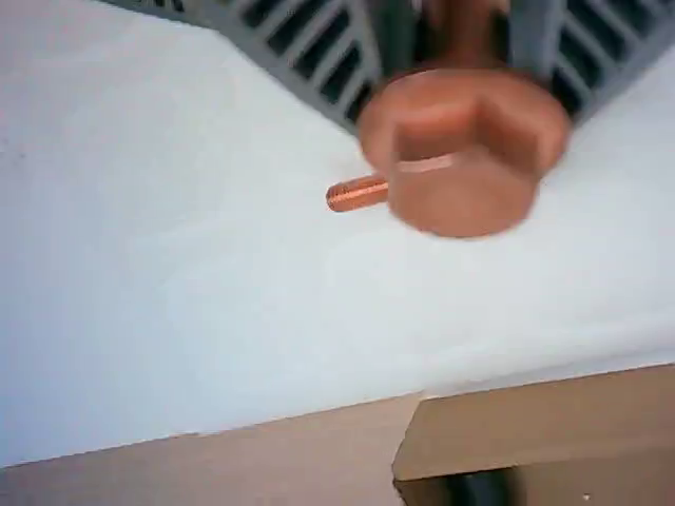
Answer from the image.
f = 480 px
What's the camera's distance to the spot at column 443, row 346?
Roughly 9.1 inches.
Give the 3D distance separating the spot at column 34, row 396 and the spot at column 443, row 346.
Around 8.0 inches.
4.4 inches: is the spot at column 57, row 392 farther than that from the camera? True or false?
True.
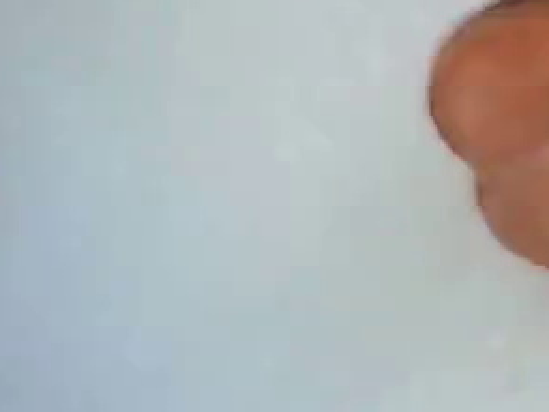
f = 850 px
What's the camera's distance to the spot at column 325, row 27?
Roughly 4.4 inches.
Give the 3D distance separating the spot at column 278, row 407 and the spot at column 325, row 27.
Around 2.6 inches.
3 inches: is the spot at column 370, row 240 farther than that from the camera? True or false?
True.
